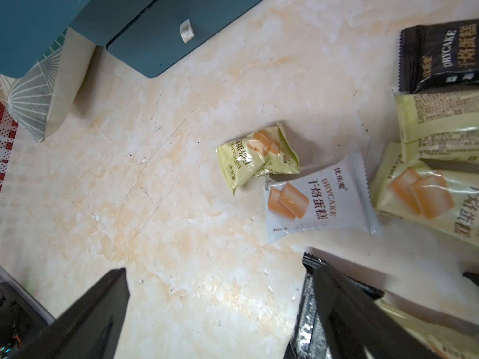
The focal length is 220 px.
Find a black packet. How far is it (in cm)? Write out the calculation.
Location: (445, 57)
Opposite edges: (461, 21), (466, 84)
Size in the image = √((466 - 461)² + (84 - 21)²) = 63 px
Real size ≈ 4.2 cm
Depth = focal length · real size / size in the image = 220 · 4.2 / 63 = 14.7 cm
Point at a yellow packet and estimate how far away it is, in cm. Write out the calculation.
Location: (258, 154)
Opposite edges: (222, 174), (290, 147)
Size in the image = √((290 - 222)² + (174 - 147)²) = 73 px
Real size ≈ 6.9 cm
Depth = focal length · real size / size in the image = 220 · 6.9 / 73 = 20.8 cm
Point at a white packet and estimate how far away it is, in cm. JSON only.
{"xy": [323, 199], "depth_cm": 17.0}
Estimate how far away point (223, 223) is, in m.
0.23
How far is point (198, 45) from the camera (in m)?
0.28
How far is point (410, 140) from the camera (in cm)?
14.5
